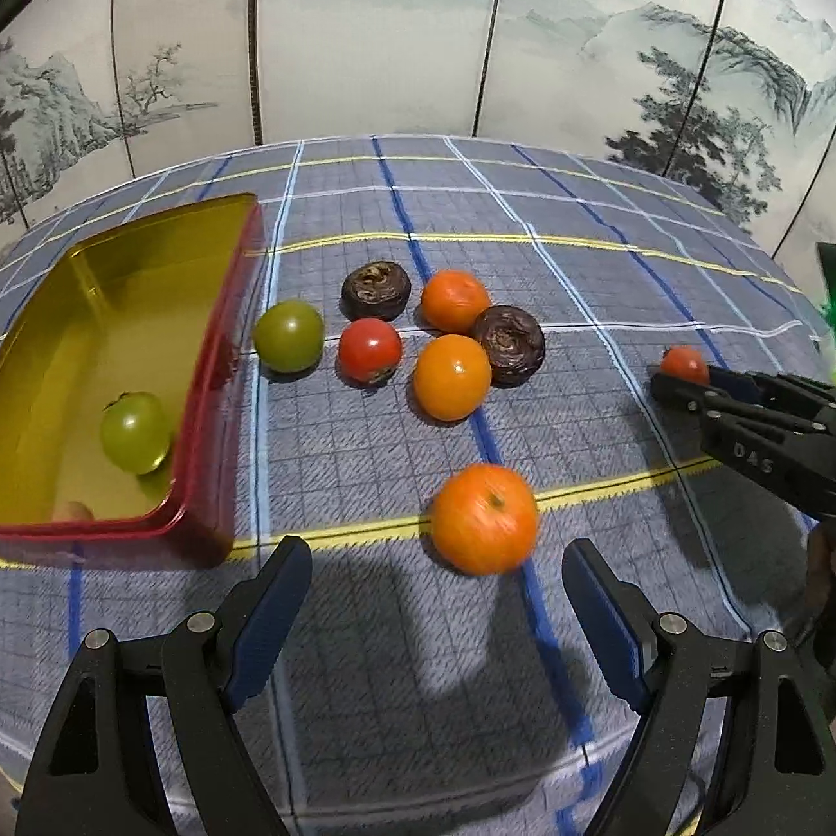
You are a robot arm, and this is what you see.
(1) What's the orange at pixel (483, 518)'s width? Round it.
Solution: 4 cm
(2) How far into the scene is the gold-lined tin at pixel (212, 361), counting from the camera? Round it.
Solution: 14 cm
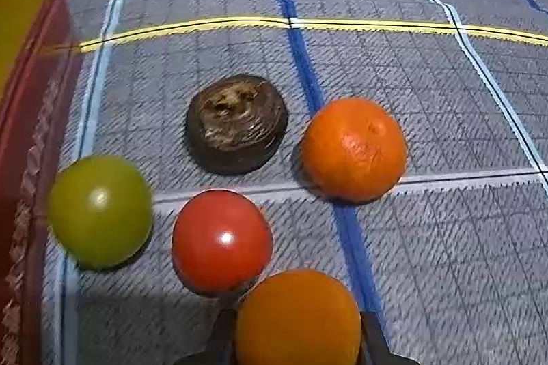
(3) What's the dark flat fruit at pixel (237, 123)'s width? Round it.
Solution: 4 cm
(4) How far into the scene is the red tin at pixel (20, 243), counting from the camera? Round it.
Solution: 12 cm
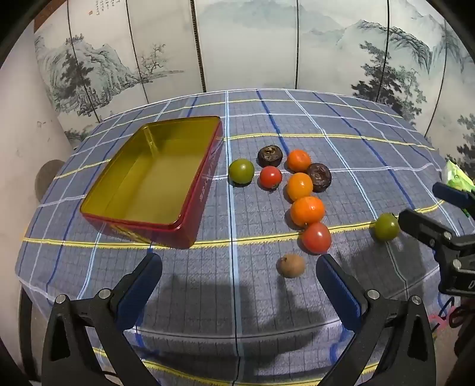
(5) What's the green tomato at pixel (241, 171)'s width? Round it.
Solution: 4 cm
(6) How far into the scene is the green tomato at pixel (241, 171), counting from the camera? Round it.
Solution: 24 cm
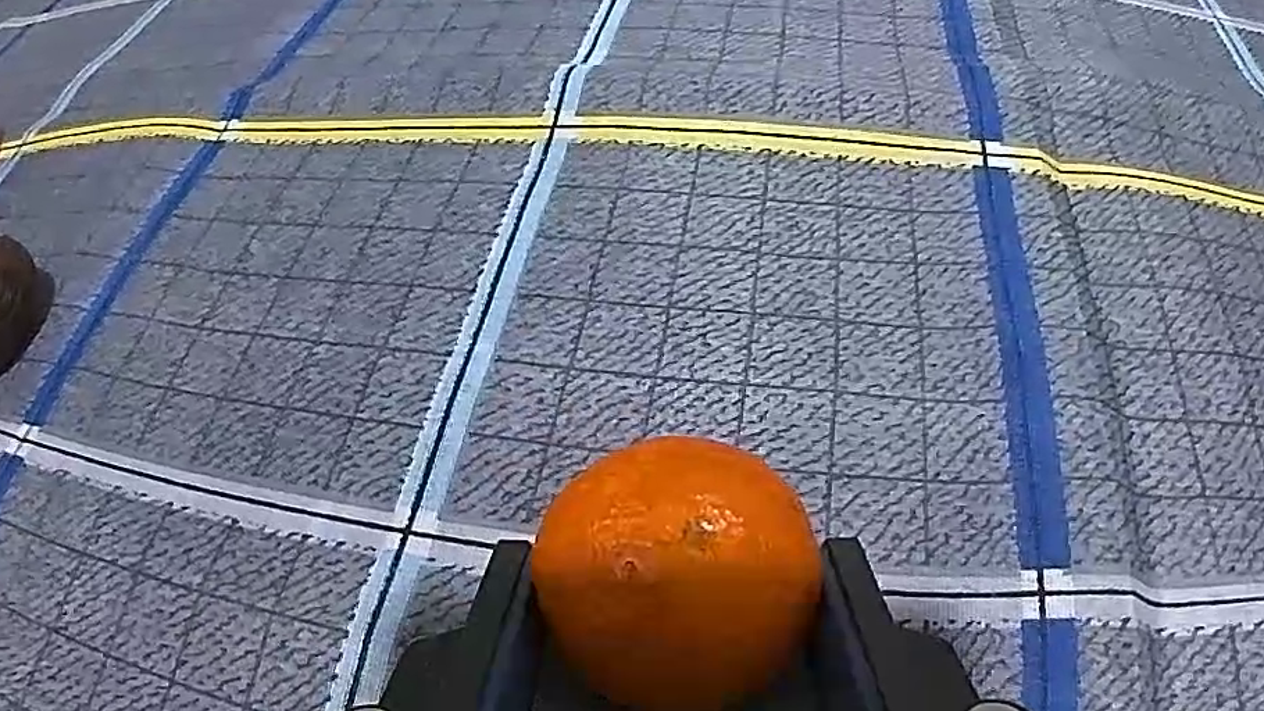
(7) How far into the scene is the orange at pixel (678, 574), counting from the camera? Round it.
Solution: 10 cm
